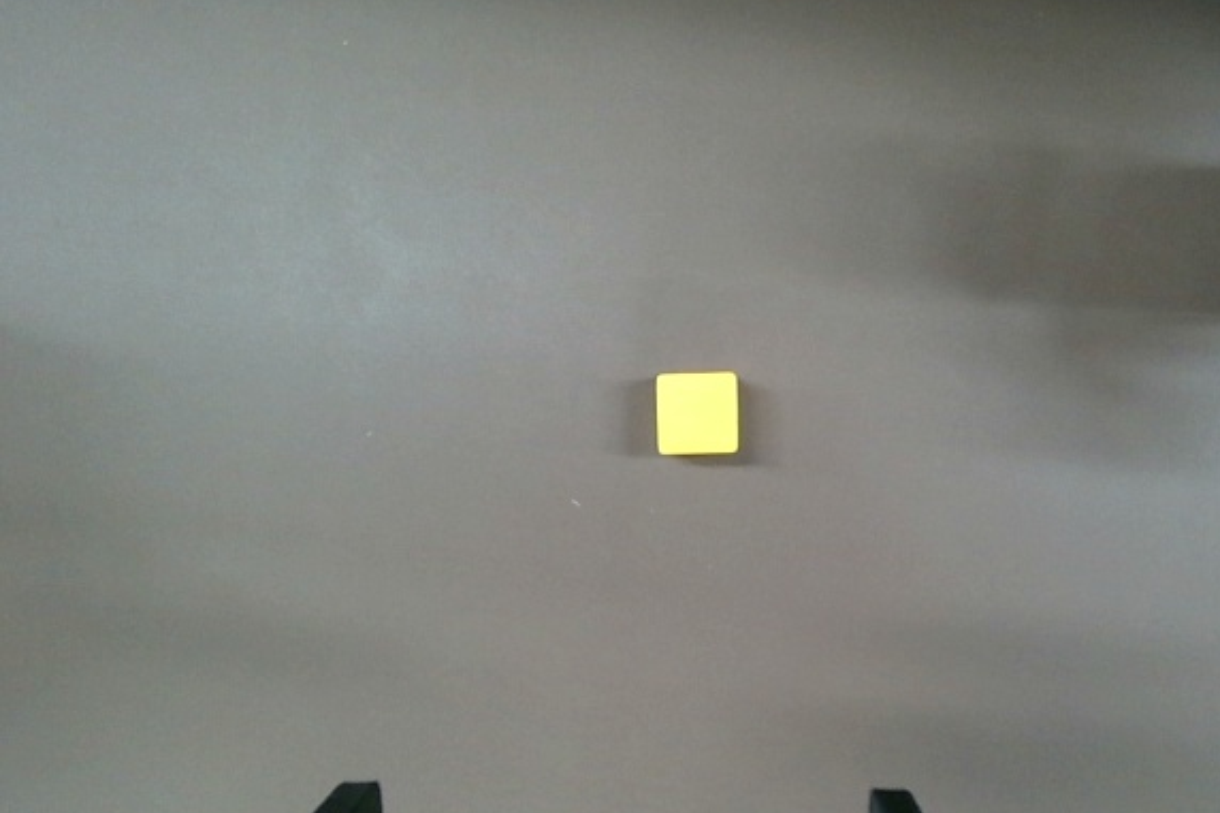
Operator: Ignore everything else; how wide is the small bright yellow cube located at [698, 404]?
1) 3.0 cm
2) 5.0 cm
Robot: 2) 5.0 cm
